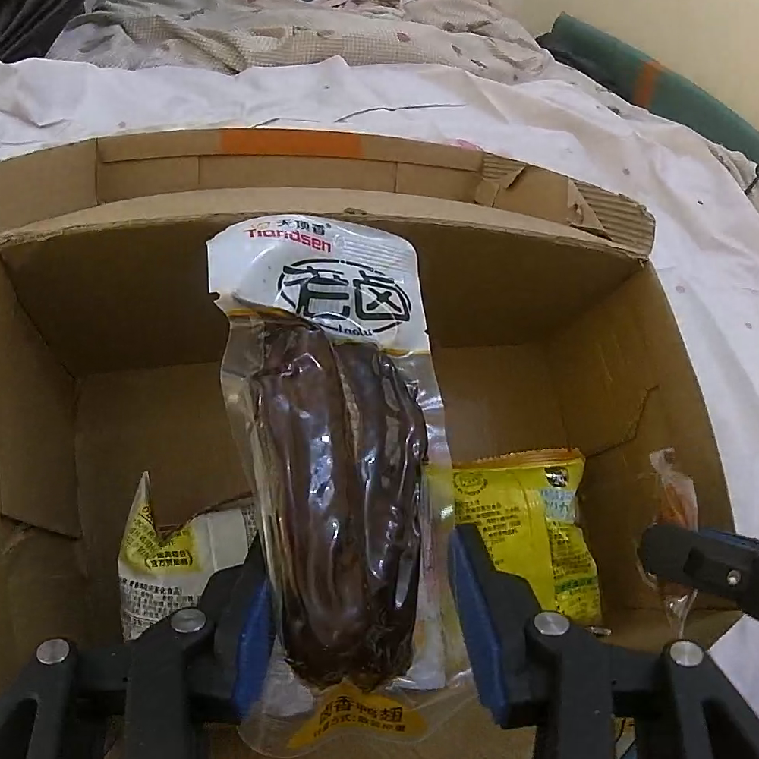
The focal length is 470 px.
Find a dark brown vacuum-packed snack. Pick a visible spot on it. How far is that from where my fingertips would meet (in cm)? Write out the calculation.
Where the fingertips would meet: at (367, 537), depth: about 13.1 cm
Dark brown vacuum-packed snack: at (341, 437), depth: about 10.4 cm
Ahead = object depth - fingertip depth = 10.4 - 13.1 = -2.7 cm
Right of the fingertips: about -0.6 cm
Down from the fingertips: about -3.0 cm
Total distance = sqrt(ahead^2 + right^2 + down^2) = sqrt((-2.7)^2 + (-0.6)^2 + (-3.0)^2) = 4.1 cm
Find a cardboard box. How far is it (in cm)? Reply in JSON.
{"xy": [97, 338], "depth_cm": 17.0}
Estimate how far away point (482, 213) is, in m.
0.174
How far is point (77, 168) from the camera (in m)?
0.198
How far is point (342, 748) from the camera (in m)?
0.133
